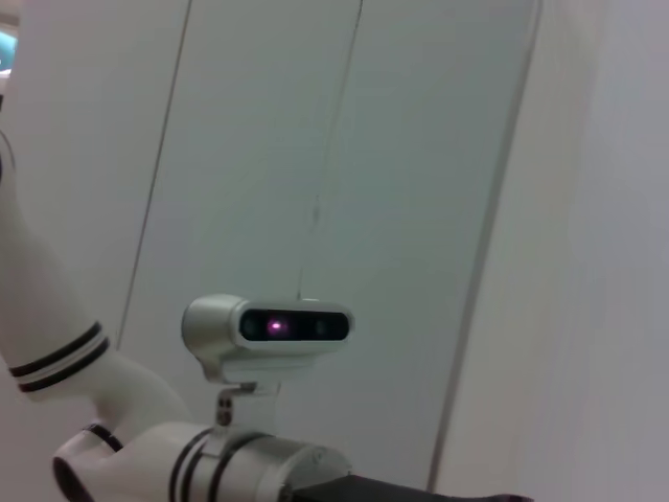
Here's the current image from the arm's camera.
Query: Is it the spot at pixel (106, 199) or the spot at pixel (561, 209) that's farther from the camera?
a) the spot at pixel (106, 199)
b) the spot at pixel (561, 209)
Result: a)
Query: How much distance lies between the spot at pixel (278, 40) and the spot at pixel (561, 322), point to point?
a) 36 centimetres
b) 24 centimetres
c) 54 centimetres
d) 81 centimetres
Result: d)
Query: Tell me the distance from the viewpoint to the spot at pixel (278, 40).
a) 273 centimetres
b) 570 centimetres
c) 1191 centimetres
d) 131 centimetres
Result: d)
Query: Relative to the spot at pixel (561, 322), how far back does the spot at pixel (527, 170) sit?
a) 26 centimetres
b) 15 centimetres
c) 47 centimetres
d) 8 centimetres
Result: a)
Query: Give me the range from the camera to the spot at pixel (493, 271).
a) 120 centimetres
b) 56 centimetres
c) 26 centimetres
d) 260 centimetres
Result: a)
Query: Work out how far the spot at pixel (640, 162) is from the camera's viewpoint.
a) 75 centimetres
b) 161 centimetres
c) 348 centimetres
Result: a)
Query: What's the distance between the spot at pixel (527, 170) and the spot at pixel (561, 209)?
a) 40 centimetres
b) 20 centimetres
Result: b)
